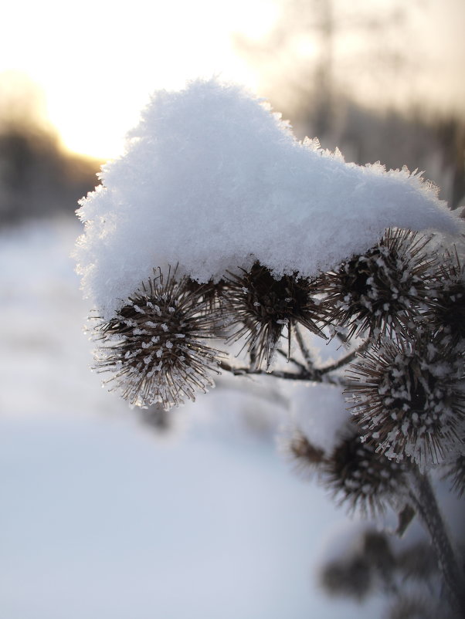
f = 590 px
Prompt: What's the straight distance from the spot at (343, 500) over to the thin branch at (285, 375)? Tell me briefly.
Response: approx 4.2 centimetres

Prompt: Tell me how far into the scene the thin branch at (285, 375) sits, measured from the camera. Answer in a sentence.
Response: The camera is 15.6 centimetres from the thin branch at (285, 375).

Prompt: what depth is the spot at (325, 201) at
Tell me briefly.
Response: Depth: 11.7 centimetres.

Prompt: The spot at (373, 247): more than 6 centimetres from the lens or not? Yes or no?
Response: yes

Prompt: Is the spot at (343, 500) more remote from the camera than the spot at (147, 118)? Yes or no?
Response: yes

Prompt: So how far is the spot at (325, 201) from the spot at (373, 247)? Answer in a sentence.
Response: The distance is about 1.3 centimetres.

